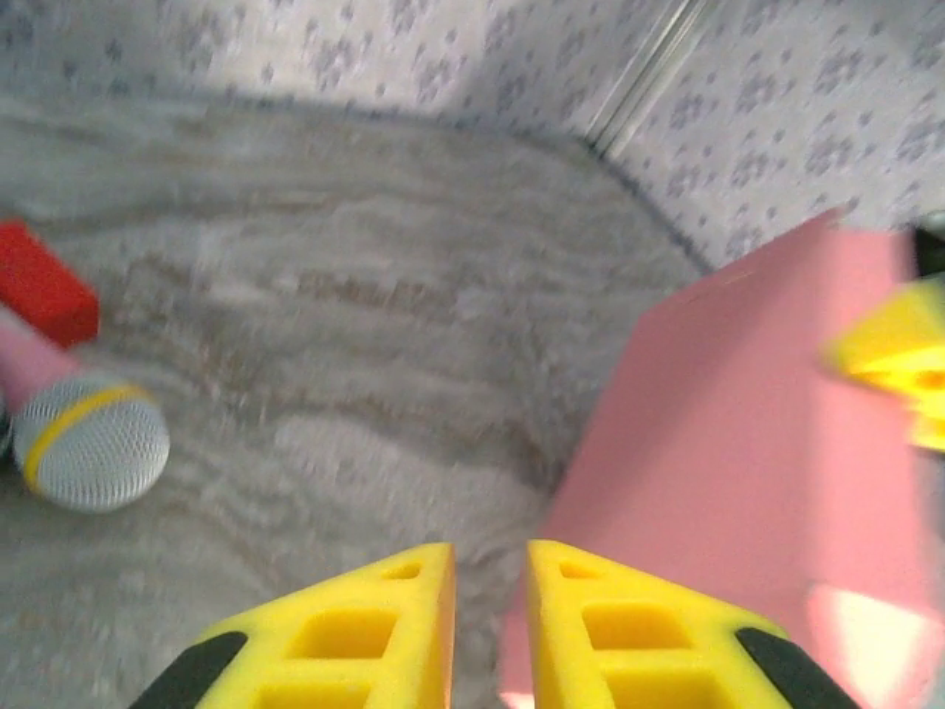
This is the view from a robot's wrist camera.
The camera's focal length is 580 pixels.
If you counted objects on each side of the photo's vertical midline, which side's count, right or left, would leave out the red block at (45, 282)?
Right

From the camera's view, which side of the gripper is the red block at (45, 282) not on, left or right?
Right

